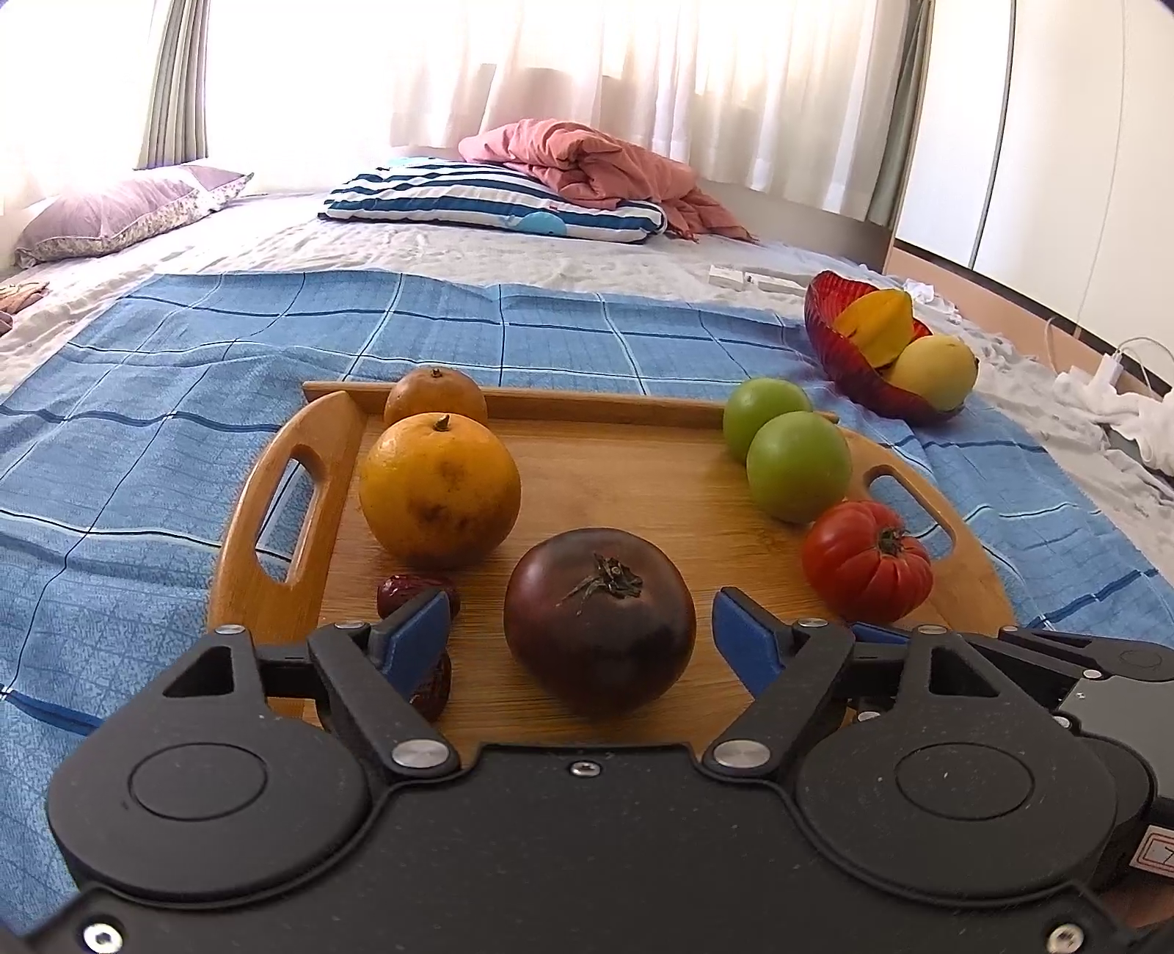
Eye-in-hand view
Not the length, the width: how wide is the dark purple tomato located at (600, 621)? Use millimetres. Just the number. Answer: 65
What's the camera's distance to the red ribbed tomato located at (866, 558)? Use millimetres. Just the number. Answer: 217
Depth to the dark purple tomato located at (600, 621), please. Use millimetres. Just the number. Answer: 161
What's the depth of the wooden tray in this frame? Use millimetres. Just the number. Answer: 310
